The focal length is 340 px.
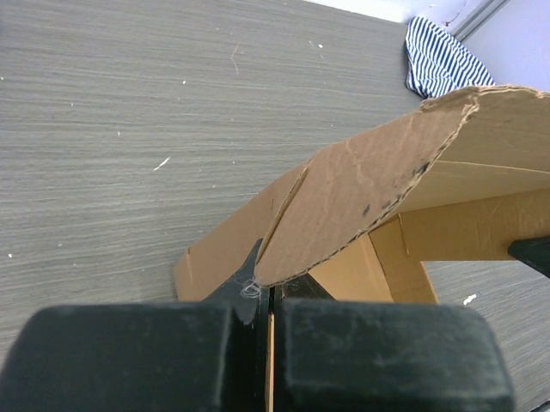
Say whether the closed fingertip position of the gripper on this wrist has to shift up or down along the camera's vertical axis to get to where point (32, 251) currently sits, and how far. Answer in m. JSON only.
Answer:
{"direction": "down", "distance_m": 0.021}

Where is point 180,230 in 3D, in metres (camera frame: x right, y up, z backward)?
(-0.099, -0.024, -0.348)

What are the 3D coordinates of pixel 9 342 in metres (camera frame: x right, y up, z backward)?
(-0.208, -0.106, -0.261)

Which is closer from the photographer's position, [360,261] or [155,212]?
[155,212]

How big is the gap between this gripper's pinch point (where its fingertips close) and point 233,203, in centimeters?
24.0

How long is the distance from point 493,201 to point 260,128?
27.7cm

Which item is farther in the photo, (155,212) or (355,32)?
(355,32)

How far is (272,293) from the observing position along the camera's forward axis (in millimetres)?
91

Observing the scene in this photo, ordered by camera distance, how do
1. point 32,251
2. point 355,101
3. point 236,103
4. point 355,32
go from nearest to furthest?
point 32,251
point 236,103
point 355,101
point 355,32

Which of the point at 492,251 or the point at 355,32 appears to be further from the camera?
the point at 355,32

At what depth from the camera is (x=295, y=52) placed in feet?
1.739

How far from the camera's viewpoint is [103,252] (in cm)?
31.2

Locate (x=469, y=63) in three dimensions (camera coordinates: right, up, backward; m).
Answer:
(0.416, 0.310, -0.712)

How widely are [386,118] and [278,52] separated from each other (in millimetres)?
205

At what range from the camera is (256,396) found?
2.82 inches

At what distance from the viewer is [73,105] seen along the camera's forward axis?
355mm

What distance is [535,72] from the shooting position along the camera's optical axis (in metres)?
0.681

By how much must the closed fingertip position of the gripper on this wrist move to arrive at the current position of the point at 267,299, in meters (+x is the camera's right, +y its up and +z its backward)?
(0.000, -0.007, 0.063)

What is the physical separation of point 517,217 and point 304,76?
35.4cm

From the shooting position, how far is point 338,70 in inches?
21.85

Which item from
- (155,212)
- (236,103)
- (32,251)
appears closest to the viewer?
(32,251)

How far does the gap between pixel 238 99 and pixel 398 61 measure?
1.214 ft

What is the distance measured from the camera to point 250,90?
1.513 ft

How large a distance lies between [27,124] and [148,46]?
176mm

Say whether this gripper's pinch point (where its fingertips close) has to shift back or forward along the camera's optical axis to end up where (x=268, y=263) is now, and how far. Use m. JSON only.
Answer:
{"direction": "back", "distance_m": 0.055}

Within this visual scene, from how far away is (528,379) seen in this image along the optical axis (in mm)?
455

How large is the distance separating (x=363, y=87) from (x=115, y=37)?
378 millimetres
